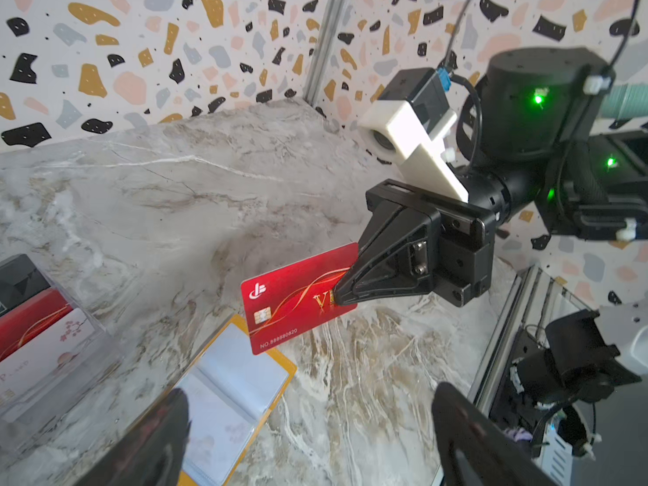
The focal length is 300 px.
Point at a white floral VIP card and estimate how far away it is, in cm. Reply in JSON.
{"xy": [15, 375], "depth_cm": 25.6}
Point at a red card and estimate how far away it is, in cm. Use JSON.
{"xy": [287, 298], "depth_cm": 19.3}
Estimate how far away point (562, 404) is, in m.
0.412
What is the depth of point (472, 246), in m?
0.199
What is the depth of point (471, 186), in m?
0.230
